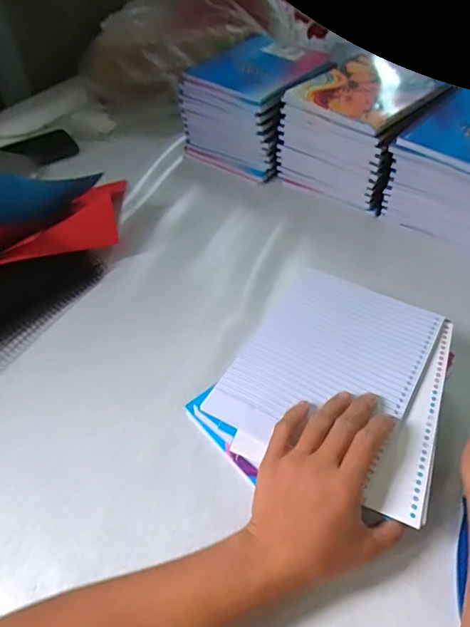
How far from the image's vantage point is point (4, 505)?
15.18 inches

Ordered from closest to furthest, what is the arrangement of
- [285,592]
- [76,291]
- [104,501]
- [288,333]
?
[285,592], [104,501], [288,333], [76,291]

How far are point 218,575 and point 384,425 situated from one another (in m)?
0.157

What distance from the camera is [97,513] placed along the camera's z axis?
15.03 inches

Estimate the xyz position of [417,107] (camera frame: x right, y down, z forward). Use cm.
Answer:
(23.3, -26.3, 58.8)

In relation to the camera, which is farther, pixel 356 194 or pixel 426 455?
pixel 356 194

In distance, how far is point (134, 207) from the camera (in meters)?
0.640

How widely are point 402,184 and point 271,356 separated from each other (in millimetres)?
315

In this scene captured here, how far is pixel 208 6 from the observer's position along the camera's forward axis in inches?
30.60

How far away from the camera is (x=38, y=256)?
52.2 cm

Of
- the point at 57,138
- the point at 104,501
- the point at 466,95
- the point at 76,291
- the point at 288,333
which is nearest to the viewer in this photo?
the point at 104,501

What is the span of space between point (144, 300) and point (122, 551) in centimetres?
26.0

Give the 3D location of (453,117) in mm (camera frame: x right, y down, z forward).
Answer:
(271, -244, 572)

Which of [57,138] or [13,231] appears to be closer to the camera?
[13,231]

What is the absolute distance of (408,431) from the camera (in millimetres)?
367

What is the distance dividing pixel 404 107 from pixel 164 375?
45.3 cm

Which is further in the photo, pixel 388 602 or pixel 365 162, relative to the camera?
pixel 365 162

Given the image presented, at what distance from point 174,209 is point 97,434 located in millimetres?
328

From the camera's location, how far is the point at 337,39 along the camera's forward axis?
2.906ft

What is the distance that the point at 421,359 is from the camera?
16.00 inches

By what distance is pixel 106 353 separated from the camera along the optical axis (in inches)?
19.05

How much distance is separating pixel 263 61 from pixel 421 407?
22.74 inches

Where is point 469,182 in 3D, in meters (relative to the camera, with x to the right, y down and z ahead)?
(0.269, -0.151, 0.527)
